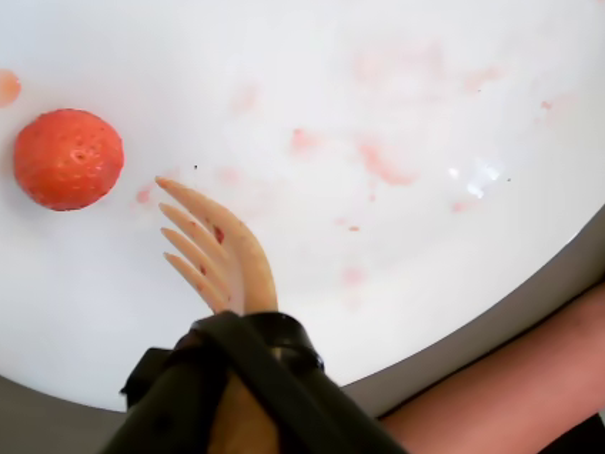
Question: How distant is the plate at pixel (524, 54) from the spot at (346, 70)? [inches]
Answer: About 2.5 in

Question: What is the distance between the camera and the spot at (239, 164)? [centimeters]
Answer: About 20.5 cm

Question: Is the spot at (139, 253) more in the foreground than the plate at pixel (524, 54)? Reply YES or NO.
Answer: YES

